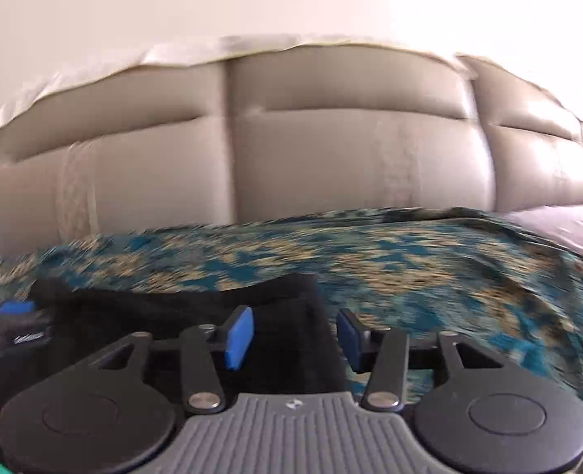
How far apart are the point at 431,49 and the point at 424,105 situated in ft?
0.650

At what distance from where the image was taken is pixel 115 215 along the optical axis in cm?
52.8

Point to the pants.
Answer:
[319,326]

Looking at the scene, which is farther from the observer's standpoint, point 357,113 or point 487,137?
point 487,137

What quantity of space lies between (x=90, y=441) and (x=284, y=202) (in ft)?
1.849

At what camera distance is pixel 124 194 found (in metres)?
0.531

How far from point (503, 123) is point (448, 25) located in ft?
1.158

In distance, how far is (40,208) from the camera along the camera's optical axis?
494 millimetres

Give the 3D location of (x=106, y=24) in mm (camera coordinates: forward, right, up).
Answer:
(541, -482, 549)

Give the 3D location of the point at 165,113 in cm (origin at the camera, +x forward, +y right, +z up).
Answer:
(57.5, -26.8, 26.1)

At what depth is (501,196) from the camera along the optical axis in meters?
0.697

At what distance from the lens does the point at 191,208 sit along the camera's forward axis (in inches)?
22.27

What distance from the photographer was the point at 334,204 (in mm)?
598

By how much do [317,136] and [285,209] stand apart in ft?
0.534

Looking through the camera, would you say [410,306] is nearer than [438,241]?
Yes

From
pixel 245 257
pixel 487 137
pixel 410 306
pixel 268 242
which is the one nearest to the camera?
pixel 410 306

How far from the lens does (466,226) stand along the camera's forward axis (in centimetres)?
50.5

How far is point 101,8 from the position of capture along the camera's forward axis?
0.532m
